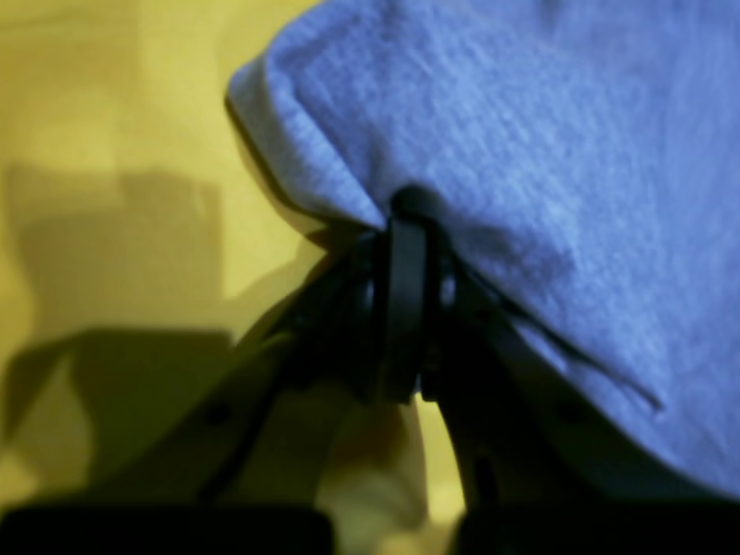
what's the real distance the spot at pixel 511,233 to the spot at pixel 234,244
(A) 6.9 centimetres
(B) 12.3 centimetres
(A) 6.9 centimetres

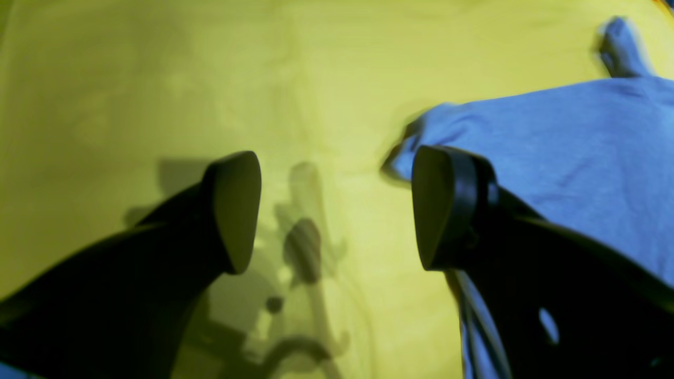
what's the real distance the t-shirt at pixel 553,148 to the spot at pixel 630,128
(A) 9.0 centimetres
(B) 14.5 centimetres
(B) 14.5 centimetres

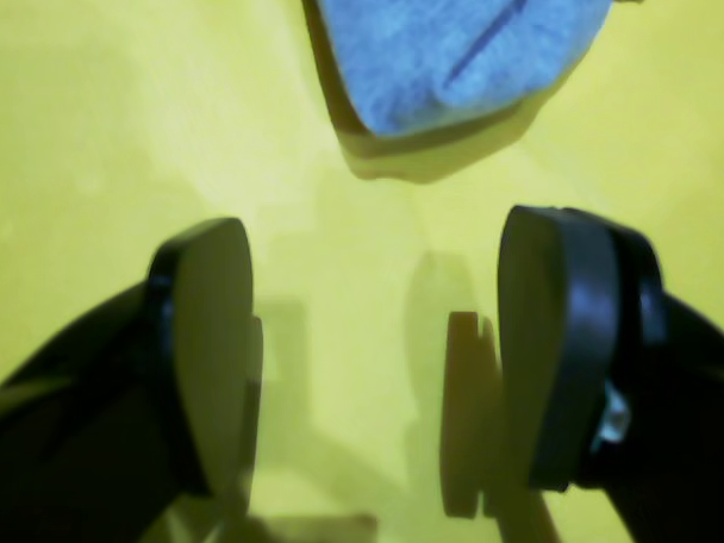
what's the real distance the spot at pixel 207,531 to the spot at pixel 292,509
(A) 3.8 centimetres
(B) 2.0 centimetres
(B) 2.0 centimetres

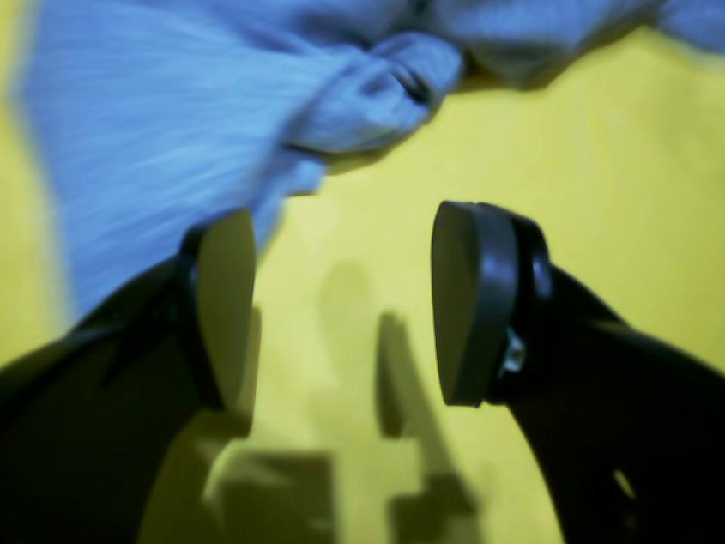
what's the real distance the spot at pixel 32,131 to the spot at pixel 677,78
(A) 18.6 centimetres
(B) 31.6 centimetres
(B) 31.6 centimetres

